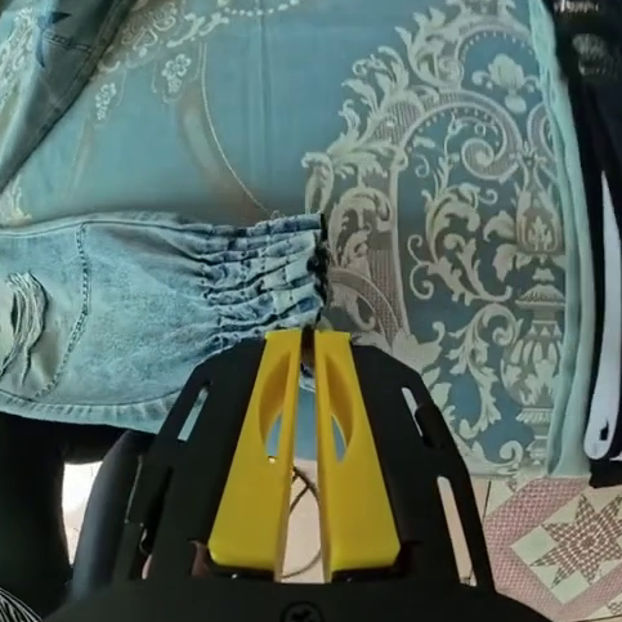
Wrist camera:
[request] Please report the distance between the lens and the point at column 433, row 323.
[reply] 24.8 centimeters
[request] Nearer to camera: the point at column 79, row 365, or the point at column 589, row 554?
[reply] the point at column 79, row 365
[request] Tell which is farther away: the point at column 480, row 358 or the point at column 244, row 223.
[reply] the point at column 244, row 223
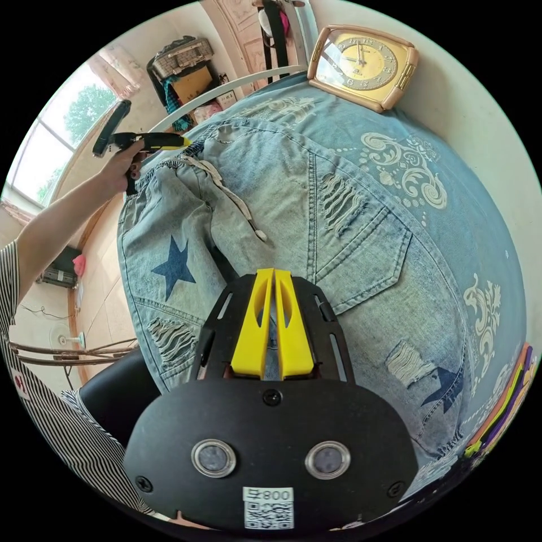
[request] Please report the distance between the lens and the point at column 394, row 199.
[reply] 18.9 centimeters
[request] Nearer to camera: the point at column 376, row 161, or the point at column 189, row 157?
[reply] the point at column 376, row 161
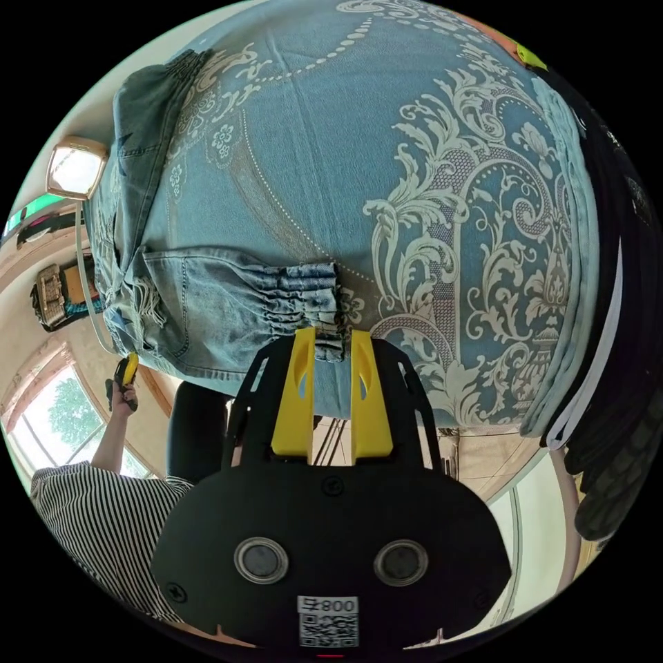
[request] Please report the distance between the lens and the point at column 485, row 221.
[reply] 10.6 centimeters
